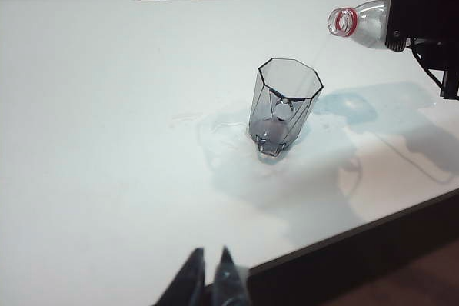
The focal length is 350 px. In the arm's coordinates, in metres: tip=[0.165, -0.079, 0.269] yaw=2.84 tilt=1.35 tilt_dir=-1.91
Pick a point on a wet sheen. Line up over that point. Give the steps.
Wet sheen: pixel (217, 138)
Going straight down, the gripper lands: below the image
Gap right in the image ≈ 0.005 m
Gap up in the image ≈ 0.292 m
Image right, in the arm's axes = (cos(yaw), sin(yaw)) = (cos(2.84), sin(2.84)) = (-0.955, 0.297)
Image up, in the arm's axes = (-sin(yaw), cos(yaw)) = (-0.297, -0.955)
Move = gap right × image right + gap up × image up = 0.005 × (-0.955, 0.297) + 0.292 × (-0.297, -0.955) = (-0.091, -0.277) m
Target = tip + move = (0.165, -0.079) + (-0.091, -0.277) = (0.074, -0.356) m
Length of the move = √((-0.091)² + (-0.277)²) = 0.292 m
Lined up before moving (within 0.02 m)? 0.292 ≥ 0.02, so no
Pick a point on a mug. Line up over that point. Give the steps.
Mug: pixel (285, 105)
Going straight down, the gripper lands: below the image
Gap right in the image ≈ 0.077 m
Gap up in the image ≈ 0.269 m
Image right, in the arm's axes = (cos(yaw), sin(yaw)) = (cos(2.84), sin(2.84)) = (-0.955, 0.297)
Image up, in the arm's axes = (-sin(yaw), cos(yaw)) = (-0.297, -0.955)
Move = gap right × image right + gap up × image up = 0.077 × (-0.955, 0.297) + 0.269 × (-0.297, -0.955) = (-0.153, -0.234) m
Target = tip + move = (0.165, -0.079) + (-0.153, -0.234) = (0.012, -0.313) m
Length of the move = √((-0.153)² + (-0.234)²) = 0.280 m
Lined up before moving (within 0.02 m)? 0.280 ≥ 0.02, so no
